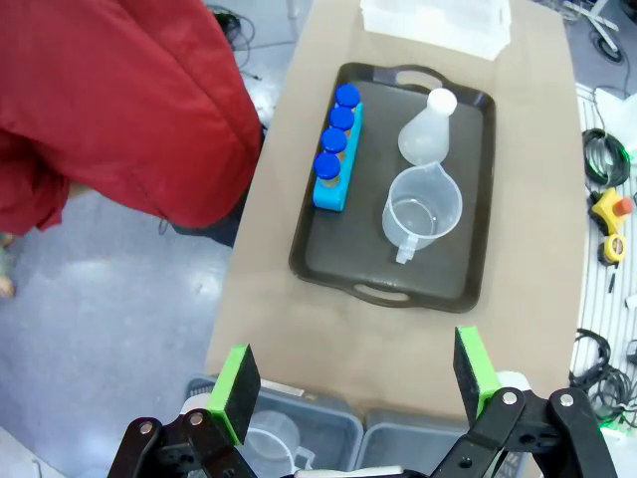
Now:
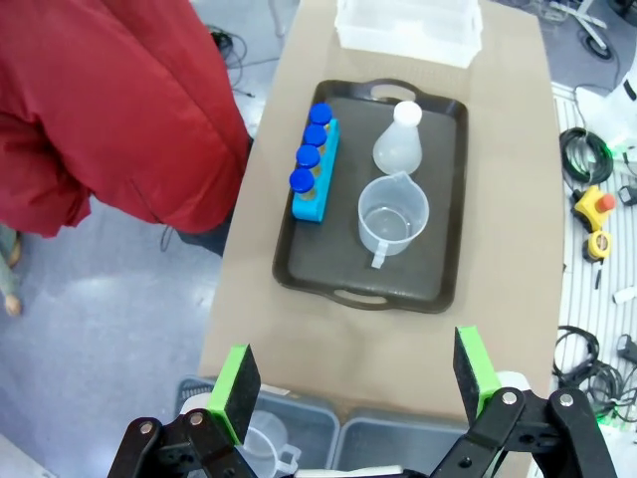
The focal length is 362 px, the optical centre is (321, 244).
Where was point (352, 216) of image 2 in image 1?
[375, 207]
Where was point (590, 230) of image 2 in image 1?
[606, 233]
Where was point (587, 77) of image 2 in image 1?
[600, 78]
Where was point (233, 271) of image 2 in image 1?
[245, 261]
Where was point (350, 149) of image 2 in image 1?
[374, 136]
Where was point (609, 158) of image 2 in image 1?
[627, 162]
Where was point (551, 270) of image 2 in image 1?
[573, 273]
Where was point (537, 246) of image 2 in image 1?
[560, 247]
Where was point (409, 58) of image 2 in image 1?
[435, 46]
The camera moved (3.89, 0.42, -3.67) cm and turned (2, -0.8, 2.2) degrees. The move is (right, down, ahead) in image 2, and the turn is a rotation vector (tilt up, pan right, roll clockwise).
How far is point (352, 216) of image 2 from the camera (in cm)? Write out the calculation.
In image 1: (375, 207)
Lens distortion: small
Without the rotation = (375, 207) rotated by (-2, 0.8, -2.2) degrees = (379, 218)
Disparity in x = 379 - 352 = 27 px
Pixels from centre = 379 - 321 = 58 px
Depth = (focal length * move right - pixels from centre * move ahead) / disparity = (362 * 3.89 - 58 * (-3.67)) / 27 = (1408.18 - (-212.86)) / 27 = 1621.04 / 27 = 60.0 cm
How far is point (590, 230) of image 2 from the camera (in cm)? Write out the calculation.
In image 1: (606, 233)
Lens distortion: too large to triangulate
Estimated depth ~ 68.1 cm
